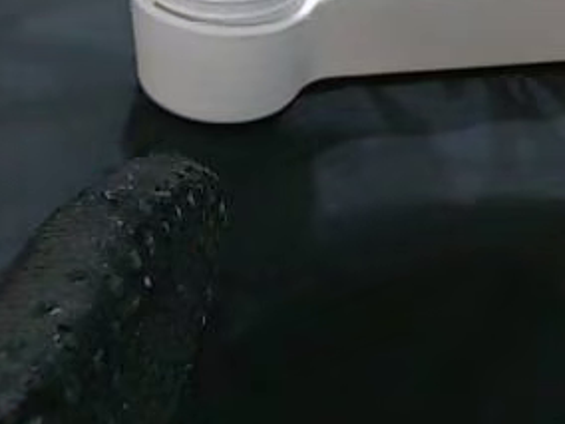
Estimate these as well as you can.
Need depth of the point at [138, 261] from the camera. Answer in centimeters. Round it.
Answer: 8
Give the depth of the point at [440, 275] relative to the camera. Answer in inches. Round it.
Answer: 8
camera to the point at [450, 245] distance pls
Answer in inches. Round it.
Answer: 8
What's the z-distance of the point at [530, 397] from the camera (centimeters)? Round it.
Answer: 24
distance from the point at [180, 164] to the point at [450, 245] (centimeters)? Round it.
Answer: 12
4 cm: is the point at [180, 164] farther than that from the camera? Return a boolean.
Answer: True
